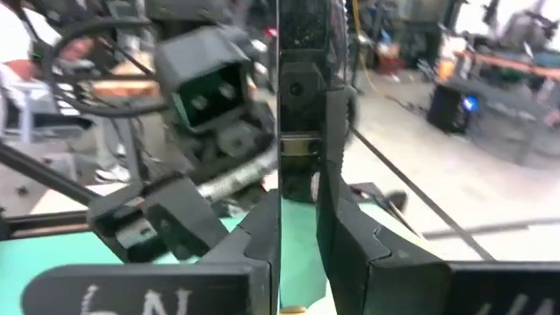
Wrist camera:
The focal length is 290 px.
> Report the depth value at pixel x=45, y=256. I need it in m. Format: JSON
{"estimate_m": 0.474}
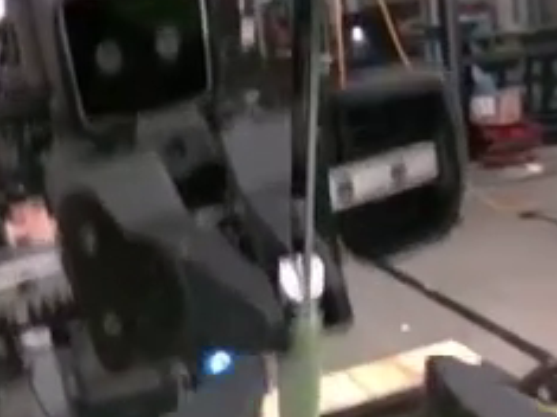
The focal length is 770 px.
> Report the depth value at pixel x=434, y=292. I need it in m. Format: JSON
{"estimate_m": 3.609}
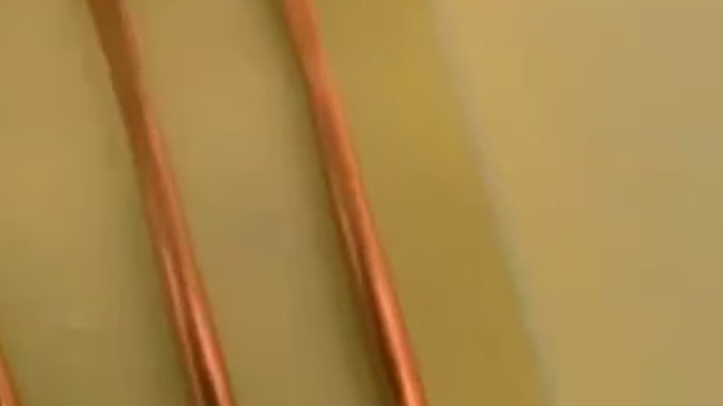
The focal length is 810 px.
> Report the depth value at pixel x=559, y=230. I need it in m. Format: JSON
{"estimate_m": 0.174}
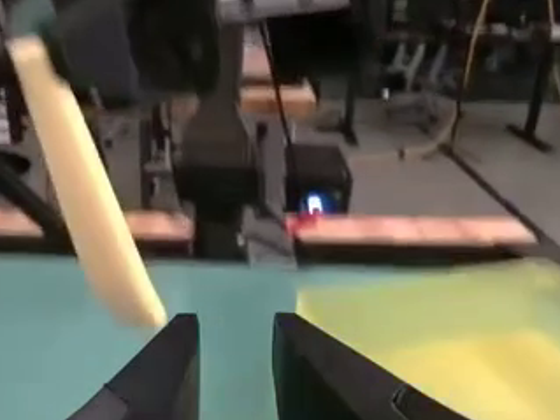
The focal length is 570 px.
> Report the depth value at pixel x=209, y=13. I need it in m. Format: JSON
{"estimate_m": 0.201}
